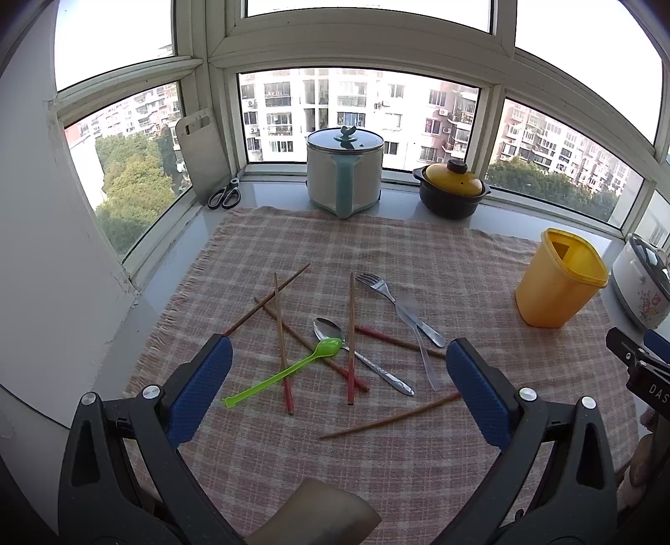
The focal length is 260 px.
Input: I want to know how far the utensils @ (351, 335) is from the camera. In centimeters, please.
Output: 34.3 cm
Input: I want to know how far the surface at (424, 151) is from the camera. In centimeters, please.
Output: 63.4 cm
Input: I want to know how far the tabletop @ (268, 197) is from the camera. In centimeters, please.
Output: 61.6 cm
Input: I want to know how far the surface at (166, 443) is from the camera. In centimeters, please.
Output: 4.4 cm
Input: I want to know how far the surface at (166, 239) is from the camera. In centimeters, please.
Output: 48.8 cm
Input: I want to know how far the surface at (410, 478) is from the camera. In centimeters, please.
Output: 20.8 cm
